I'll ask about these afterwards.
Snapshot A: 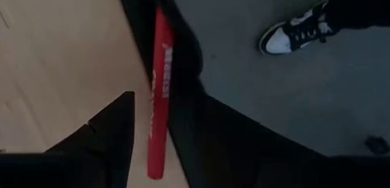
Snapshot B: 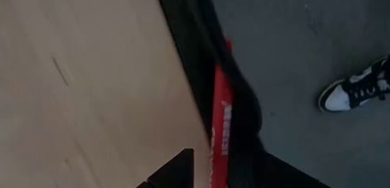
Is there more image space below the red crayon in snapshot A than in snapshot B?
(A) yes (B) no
A
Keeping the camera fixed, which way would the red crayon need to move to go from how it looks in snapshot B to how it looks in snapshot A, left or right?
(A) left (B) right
A
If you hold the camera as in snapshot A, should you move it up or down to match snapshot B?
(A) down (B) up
B
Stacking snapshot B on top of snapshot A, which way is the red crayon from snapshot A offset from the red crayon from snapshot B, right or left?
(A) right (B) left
B
